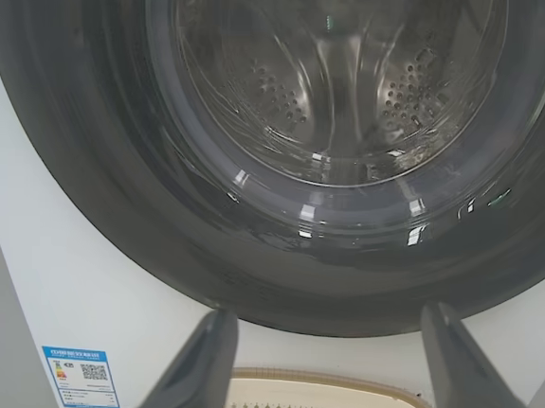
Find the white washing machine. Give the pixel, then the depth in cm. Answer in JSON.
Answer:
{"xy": [97, 303], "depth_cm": 47.4}

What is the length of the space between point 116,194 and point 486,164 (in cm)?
30.0

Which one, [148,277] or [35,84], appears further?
[148,277]

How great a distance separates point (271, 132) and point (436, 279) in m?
0.192

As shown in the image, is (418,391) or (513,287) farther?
(418,391)

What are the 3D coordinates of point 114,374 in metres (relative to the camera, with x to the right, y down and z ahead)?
(-0.172, 0.187, 0.529)

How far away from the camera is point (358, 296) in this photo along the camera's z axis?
1.325 feet

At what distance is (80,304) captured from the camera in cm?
47.7

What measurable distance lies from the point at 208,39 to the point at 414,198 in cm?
21.6

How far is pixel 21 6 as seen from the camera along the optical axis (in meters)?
0.306

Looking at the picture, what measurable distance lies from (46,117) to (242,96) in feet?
0.466

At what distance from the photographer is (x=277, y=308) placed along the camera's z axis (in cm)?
41.8

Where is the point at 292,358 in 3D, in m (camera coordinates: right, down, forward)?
(0.021, 0.168, 0.501)

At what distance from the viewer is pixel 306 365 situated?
507mm

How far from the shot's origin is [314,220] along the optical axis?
42.8 centimetres

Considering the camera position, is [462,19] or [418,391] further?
[418,391]

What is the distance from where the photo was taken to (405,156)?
41.1 cm

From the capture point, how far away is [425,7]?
35.1 centimetres
